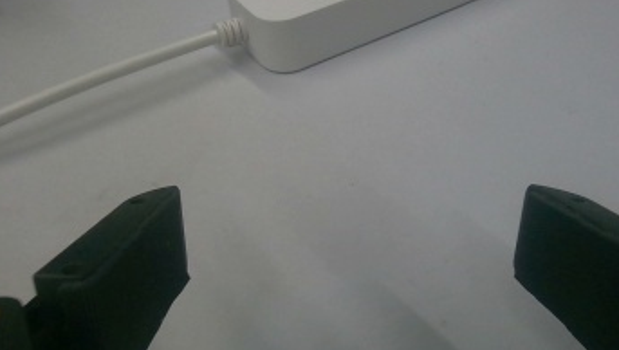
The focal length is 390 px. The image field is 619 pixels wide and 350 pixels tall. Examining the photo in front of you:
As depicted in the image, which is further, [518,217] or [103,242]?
[518,217]

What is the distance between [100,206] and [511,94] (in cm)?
19.9

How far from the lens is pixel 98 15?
282 mm

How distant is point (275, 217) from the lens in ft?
0.51

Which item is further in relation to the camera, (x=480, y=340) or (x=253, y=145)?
(x=253, y=145)

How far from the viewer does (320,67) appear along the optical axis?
0.720 feet

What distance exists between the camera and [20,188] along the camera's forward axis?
0.570ft

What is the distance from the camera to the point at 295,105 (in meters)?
0.20

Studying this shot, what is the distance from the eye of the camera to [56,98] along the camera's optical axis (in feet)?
0.62

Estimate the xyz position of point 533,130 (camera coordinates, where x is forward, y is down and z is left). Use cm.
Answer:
(17.8, -2.0, -10.2)

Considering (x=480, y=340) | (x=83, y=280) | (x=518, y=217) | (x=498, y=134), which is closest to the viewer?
(x=83, y=280)

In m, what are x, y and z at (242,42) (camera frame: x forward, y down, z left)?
(0.222, -0.075, 0.038)

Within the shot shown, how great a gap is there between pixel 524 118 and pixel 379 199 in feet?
0.28

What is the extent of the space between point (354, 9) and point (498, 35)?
0.292 feet

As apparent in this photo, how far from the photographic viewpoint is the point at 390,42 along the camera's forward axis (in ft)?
0.76

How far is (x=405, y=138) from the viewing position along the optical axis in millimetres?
180

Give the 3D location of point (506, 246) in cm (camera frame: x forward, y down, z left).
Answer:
(14.1, 2.6, -7.1)

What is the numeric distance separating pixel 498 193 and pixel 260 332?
0.11 m

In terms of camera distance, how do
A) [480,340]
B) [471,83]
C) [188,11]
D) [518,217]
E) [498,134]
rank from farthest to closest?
[188,11] → [471,83] → [498,134] → [518,217] → [480,340]

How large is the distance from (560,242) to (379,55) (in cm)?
16.8

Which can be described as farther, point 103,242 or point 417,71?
point 417,71

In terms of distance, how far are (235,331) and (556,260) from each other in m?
0.09

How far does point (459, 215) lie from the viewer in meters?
0.15
